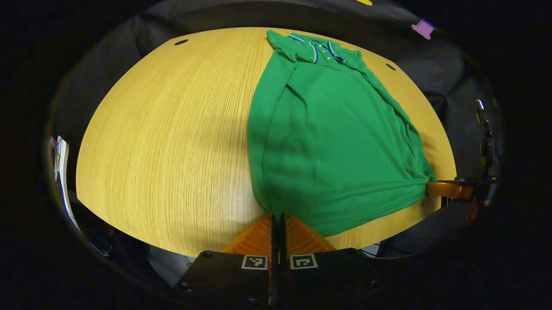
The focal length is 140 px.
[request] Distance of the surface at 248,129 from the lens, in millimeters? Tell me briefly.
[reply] The surface at 248,129 is at a depth of 149 mm.
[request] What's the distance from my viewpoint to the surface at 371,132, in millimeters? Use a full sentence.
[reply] Seen from the camera, the surface at 371,132 lies at a depth of 169 mm.
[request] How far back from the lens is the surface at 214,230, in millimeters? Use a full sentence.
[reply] From the viewpoint of this photo, the surface at 214,230 is 118 mm away.
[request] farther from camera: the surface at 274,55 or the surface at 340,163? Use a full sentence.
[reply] Out of the surface at 274,55 and the surface at 340,163, the one further from the camera is the surface at 274,55.
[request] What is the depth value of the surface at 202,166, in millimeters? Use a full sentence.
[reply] The estimated depth of the surface at 202,166 from the camera is 135 mm.
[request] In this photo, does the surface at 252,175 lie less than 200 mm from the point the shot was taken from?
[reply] yep
